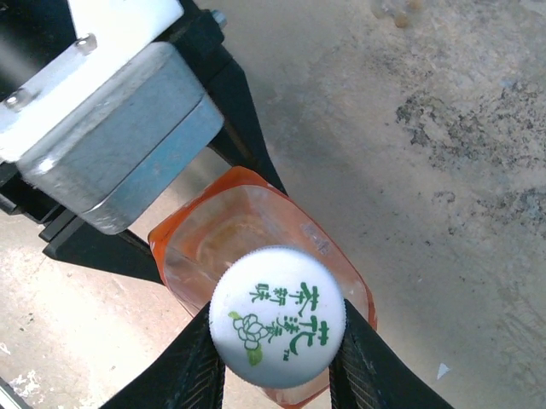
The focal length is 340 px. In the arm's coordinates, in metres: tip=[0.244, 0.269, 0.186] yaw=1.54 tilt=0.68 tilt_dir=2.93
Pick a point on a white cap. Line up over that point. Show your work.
White cap: at (277, 316)
Going straight down, the gripper lands at: (278, 316)
Gap right in the picture ≈ -0.003 m
Gap up in the picture ≈ 0.003 m
Picture right, in the arm's axes = (cos(yaw), sin(yaw)) = (cos(1.54), sin(1.54)) = (0.031, 1.000)
Picture up, in the arm's axes = (-sin(yaw), cos(yaw)) = (-1.000, 0.031)
Move = gap right × picture right + gap up × picture up = -0.003 × (0.031, 1.000) + 0.003 × (-1.000, 0.031) = (-0.003, -0.003) m
Goal = tip + move = (0.244, 0.269) + (-0.003, -0.003) = (0.241, 0.266) m
Distance to move = √((-0.003)² + (-0.003)²) = 0.004 m
Lined up to begin with (within 0.02 m)? 0.004 < 0.02, so yes
